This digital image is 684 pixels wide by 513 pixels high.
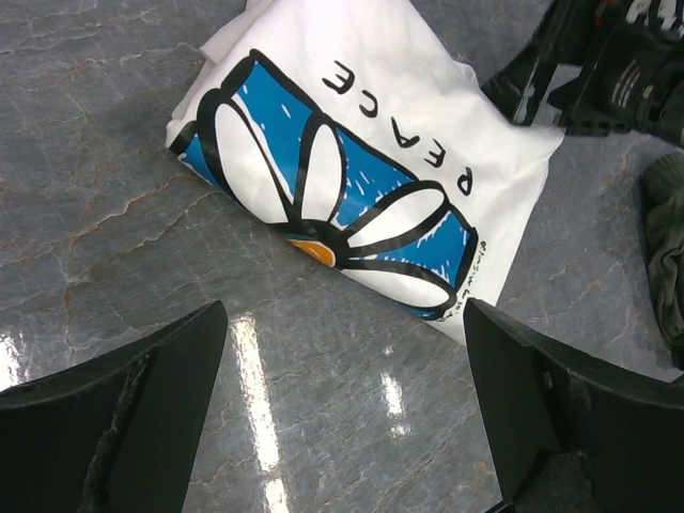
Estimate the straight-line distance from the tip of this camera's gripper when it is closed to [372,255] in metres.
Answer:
0.12

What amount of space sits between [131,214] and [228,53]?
0.10 metres

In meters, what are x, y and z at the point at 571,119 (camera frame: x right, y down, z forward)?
(0.174, -0.109, 0.325)

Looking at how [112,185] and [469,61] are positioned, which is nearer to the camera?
[112,185]

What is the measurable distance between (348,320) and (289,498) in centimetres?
12.1

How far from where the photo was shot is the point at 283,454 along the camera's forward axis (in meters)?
0.27

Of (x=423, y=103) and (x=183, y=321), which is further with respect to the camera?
(x=423, y=103)

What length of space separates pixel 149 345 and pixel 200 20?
24.7 centimetres

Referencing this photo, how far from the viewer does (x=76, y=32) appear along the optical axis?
23.0 cm

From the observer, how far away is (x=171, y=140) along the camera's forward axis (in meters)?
0.21

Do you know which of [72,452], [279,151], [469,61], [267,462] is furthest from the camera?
[469,61]

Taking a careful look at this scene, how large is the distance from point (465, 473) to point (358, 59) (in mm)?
330

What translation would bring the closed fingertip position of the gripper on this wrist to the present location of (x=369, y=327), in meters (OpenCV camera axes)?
(0.017, 0.032, 0.160)

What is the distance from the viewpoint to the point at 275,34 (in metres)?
0.24

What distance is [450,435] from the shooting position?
339 millimetres

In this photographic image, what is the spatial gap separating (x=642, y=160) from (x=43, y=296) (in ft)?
2.26

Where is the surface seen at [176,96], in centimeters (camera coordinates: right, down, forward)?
(-10.5, -9.9, 25.5)

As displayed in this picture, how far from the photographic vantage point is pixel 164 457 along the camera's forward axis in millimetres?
100

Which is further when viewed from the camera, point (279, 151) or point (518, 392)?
point (279, 151)

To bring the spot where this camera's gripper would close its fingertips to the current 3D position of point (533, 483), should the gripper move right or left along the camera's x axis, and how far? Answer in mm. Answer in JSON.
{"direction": "right", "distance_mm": 44}

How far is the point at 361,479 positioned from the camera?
292 mm

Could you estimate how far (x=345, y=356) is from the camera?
0.30 metres

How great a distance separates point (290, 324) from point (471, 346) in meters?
0.16

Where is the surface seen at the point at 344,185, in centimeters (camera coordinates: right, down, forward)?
(-0.2, -4.3, 25.0)

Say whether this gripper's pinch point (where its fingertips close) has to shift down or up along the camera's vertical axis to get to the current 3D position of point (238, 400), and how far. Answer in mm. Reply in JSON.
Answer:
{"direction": "down", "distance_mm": 68}

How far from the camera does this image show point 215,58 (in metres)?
0.24

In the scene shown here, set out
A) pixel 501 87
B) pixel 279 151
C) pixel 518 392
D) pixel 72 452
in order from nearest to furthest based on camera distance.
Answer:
pixel 72 452
pixel 518 392
pixel 279 151
pixel 501 87
